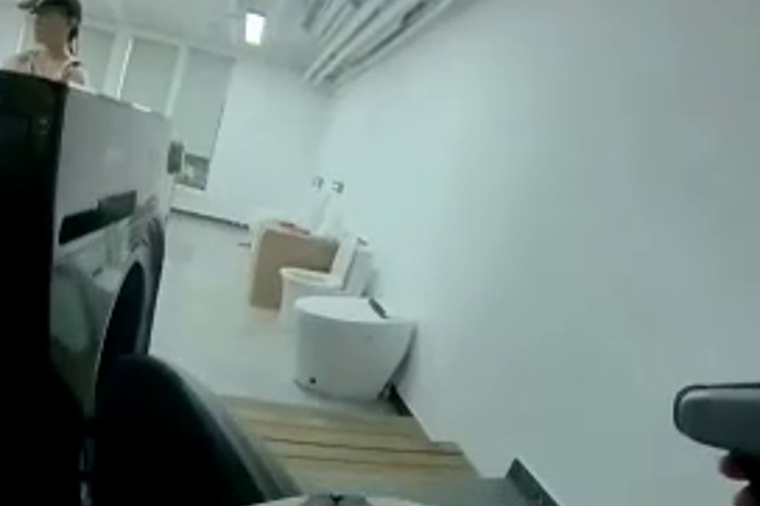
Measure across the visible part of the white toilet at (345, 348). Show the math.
Real size ≈ 58.3 cm
Endpoints: (298, 342), (406, 356)
Size in pixels = √((406 - 298)² + (356 - 342)²) = 109 px
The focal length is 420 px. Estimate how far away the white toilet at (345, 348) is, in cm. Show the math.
Depth = focal length · real size / size in pixels = 420 · 58.3 / 109 = 224.6 cm
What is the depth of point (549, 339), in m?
1.377
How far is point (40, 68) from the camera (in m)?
1.392
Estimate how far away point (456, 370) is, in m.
1.851
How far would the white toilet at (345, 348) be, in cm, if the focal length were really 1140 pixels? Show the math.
Depth = focal length · real size / size in pixels = 1140 · 58.3 / 109 = 609.7 cm
